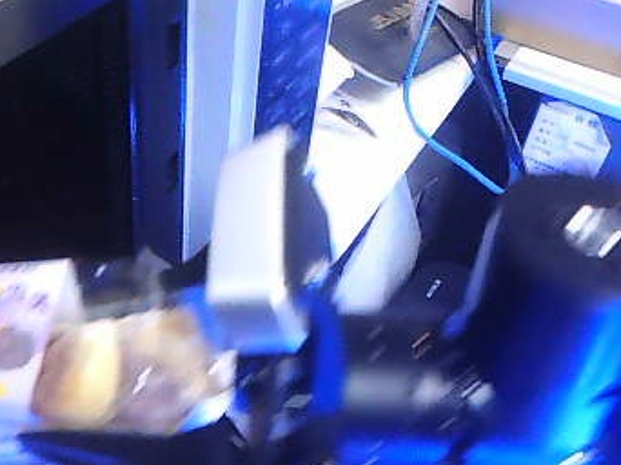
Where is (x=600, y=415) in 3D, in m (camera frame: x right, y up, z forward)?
(0.093, -0.058, 0.278)

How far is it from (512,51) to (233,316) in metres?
0.618

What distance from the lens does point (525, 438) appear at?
11.46 inches

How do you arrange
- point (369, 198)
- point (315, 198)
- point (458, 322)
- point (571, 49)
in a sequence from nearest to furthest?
point (315, 198) → point (458, 322) → point (369, 198) → point (571, 49)

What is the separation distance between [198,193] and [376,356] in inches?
7.58

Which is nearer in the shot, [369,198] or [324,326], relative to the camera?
[324,326]

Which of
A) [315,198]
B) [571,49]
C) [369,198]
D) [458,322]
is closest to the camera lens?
[315,198]

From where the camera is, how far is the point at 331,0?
430 mm

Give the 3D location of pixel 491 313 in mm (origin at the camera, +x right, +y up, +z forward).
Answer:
(60, -26, 280)

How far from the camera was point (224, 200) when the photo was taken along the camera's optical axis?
24.2 cm

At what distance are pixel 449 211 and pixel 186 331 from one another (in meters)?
0.641

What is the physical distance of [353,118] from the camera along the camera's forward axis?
0.677m

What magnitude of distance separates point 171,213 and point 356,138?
0.773ft

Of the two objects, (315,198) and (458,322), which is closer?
(315,198)

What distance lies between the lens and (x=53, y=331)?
0.306 m

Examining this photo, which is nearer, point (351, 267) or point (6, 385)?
point (6, 385)

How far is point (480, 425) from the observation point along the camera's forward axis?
11.66 inches

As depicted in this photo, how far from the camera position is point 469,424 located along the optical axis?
29.6 cm

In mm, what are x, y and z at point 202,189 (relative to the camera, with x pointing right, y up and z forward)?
(-60, 24, 457)

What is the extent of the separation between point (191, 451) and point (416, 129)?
0.454 meters

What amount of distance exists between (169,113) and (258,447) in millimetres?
195

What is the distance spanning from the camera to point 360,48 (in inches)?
27.60

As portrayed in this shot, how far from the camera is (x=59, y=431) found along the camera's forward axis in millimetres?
295
